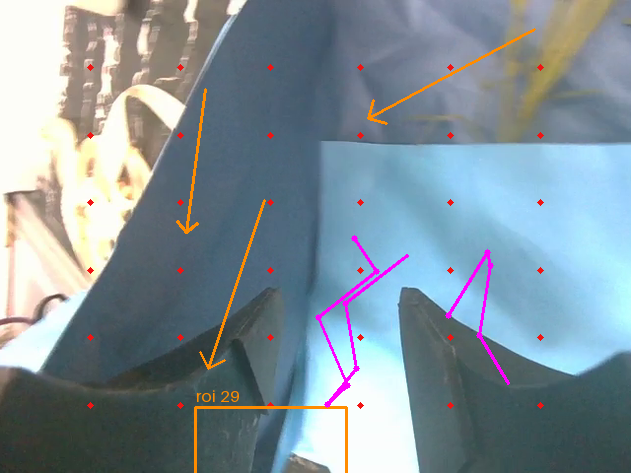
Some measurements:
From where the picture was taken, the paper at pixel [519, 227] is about 21.5 centimeters away.
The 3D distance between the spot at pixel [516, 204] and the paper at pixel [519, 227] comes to 1.2 centimeters.
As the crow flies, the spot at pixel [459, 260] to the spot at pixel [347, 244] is 7.3 centimeters.
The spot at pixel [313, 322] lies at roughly 29.1 centimeters from the camera.
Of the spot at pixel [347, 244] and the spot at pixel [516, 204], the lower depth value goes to the spot at pixel [516, 204].
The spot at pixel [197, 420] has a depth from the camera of 6.5 centimeters.
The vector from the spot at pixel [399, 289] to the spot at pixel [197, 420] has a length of 20.2 centimeters.
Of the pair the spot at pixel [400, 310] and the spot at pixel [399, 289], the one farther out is the spot at pixel [399, 289].
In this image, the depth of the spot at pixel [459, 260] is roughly 23.3 centimeters.
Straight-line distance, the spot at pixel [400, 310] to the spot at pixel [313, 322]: 16.0 centimeters.
